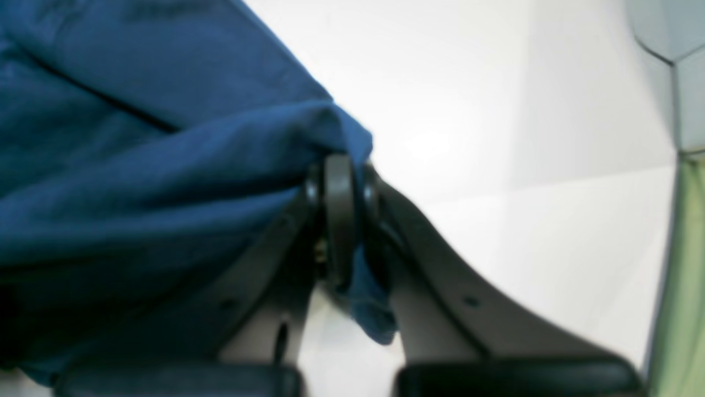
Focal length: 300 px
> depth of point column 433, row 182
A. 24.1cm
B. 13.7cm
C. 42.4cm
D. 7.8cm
A. 24.1cm
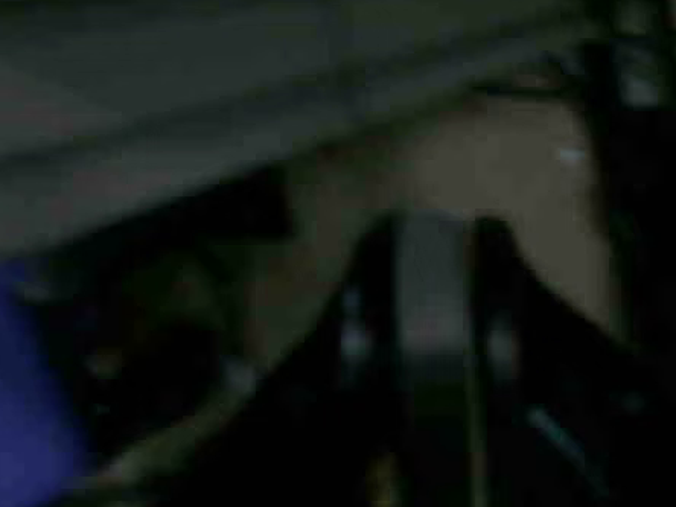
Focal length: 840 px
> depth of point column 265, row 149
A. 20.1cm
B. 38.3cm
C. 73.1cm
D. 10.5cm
A. 20.1cm
